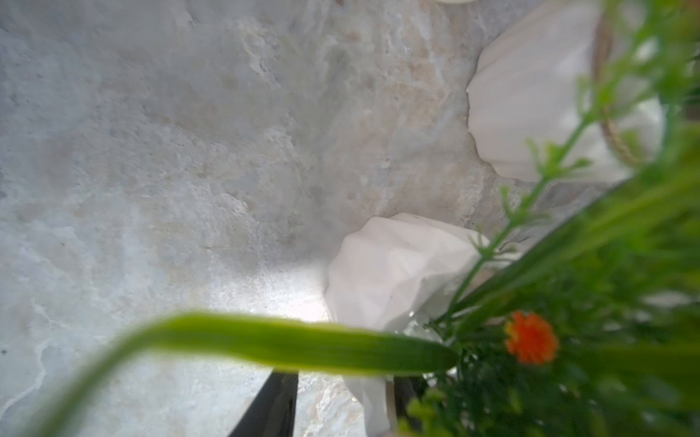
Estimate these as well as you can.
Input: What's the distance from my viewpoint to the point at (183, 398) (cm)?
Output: 14.8cm
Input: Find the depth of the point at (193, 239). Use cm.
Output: 13.6cm
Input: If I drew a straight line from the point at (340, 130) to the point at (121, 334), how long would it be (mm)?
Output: 163mm
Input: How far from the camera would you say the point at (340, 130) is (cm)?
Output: 14.2cm
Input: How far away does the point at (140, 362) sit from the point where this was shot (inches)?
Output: 5.5in
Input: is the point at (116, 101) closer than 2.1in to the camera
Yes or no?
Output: No
